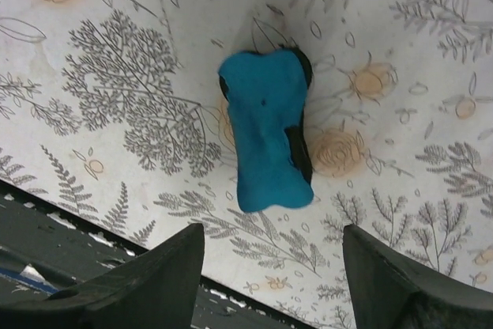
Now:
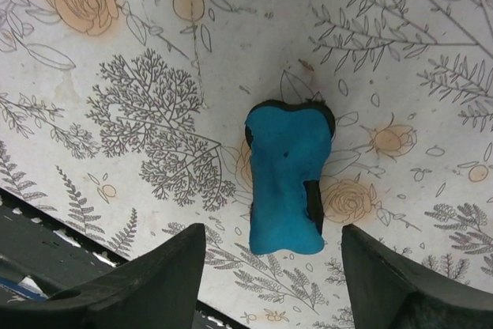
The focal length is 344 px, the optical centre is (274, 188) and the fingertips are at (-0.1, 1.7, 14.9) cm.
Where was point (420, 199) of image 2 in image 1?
[409, 142]
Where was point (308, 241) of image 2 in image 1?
[297, 193]
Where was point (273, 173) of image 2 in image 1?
[252, 123]
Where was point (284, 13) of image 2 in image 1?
out of view
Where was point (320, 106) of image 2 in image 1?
[293, 50]
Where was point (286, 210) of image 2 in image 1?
[270, 162]
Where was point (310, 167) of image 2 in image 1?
[289, 112]
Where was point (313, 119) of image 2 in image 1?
[285, 60]
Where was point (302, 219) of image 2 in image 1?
[287, 169]
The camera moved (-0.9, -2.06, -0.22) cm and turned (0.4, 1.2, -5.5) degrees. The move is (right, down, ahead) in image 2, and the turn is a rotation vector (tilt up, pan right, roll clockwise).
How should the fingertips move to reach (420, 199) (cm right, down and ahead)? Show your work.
Same point in image 1: (409, 142)
Lens distortion: small
Without the rotation = (409, 142) rotated by (-0.4, -1.2, 5.5) degrees = (404, 157)
Shift in y = 157 - 199 = -42 px
Pixels from centre = 157 - 188 = -31 px
Depth = (focal length · move down - pixels from centre · move ahead) / shift = (344 · (-2.06) - (-31) · (-0.22)) / (-42) = (-708.64 - 6.82) / (-42) = -715.46 / (-42) = 17.0 cm
Right of the camera = (x - centre x) · depth / focal length = (420 - 274) · 17.0 / 344 = 7.2 cm
Down from the camera = (y - centre y) · depth / focal length = (199 - 188) · 17.0 / 344 = 0.5 cm
From the fingertips = (right, down, depth) - fingertips = (7.2, 0.5, 17.0) - (-0.1, 1.7, 14.9) = (7.3, -1.2, 2.1) cm
Between the fingers? no
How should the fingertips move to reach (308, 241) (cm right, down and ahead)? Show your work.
Same point in image 1: (297, 193)
Lens distortion: small
Without the rotation = (297, 193) rotated by (-0.4, -1.2, 5.5) degrees = (289, 197)
Shift in y = 197 - 241 = -44 px
Pixels from centre = 197 - 188 = 9 px
Depth = (focal length · move down - pixels from centre · move ahead) / shift = (344 · (-2.06) - 9 · (-0.22)) / (-44) = (-708.64 - (-1.98)) / (-44) = -706.66 / (-44) = 16.1 cm
Right of the camera = (x - centre x) · depth / focal length = (308 - 274) · 16.1 / 344 = 1.6 cm
Down from the camera = (y - centre y) · depth / focal length = (241 - 188) · 16.1 / 344 = 2.5 cm
From the fingertips = (right, down, depth) - fingertips = (1.6, 2.5, 16.1) - (-0.1, 1.7, 14.9) = (1.7, 0.8, 1.2) cm
Between the fingers? maybe
